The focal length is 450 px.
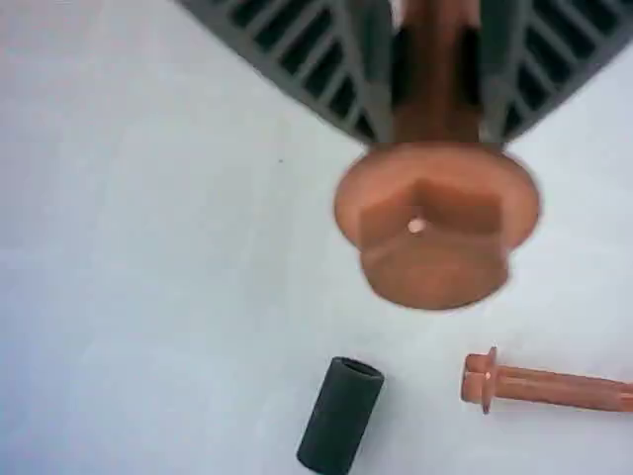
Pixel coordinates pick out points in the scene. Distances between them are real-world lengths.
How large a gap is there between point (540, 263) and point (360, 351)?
5.91 inches

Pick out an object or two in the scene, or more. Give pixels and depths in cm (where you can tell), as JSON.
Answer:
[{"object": "orange bolt", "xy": [434, 223]}, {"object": "loose black sleeve", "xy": [341, 416], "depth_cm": 27.2}]

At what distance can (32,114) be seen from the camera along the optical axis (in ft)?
0.96

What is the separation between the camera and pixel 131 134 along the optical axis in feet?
0.98

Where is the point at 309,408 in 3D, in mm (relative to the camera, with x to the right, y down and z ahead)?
(-5, 114, 301)

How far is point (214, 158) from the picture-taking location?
307 mm

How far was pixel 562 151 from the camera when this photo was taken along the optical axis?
0.34 m

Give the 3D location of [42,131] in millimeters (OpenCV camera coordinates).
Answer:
(-179, -69, 292)

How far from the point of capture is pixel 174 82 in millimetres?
306

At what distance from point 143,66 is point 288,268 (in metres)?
0.17

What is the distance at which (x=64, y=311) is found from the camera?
0.937 ft

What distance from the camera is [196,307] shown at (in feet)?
0.97

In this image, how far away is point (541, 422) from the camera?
0.32 m

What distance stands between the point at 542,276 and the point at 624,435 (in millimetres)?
133

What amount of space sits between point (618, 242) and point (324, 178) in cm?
23.2
